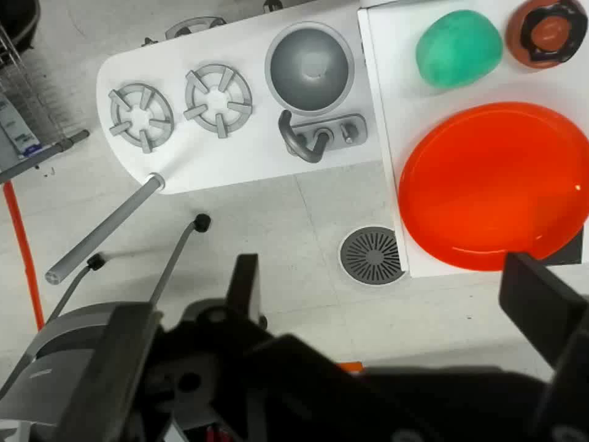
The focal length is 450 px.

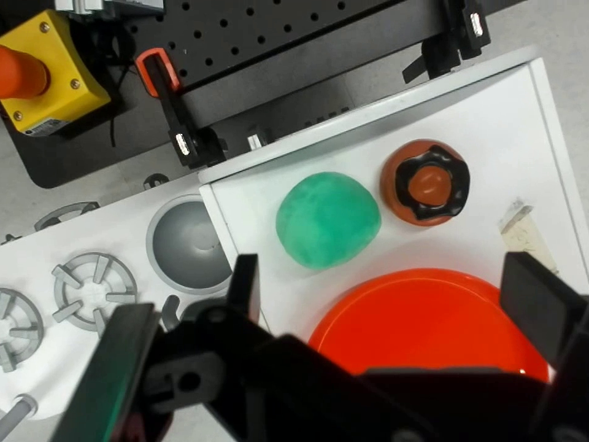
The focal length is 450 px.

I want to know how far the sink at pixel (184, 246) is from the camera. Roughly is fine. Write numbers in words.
Seventy-six centimetres

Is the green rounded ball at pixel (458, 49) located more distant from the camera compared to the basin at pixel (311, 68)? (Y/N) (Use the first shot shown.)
N

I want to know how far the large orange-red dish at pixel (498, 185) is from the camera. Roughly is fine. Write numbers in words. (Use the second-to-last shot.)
Forty-five centimetres

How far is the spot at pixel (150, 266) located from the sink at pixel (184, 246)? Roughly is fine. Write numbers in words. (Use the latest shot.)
Six centimetres

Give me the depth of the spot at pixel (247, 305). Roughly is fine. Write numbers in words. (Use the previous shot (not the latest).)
Thirteen centimetres

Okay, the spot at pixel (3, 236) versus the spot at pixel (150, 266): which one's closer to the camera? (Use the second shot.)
The spot at pixel (150, 266)

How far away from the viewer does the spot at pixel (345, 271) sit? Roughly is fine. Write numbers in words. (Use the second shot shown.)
Thirty-four centimetres

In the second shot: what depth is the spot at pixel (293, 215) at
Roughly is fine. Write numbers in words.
Twenty-eight centimetres

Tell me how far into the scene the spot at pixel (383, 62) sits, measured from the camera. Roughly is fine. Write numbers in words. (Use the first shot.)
Forty-three centimetres

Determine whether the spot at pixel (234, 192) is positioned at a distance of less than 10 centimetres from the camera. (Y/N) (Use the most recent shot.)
N

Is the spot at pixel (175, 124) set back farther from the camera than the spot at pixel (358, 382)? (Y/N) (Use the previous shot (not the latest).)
Y

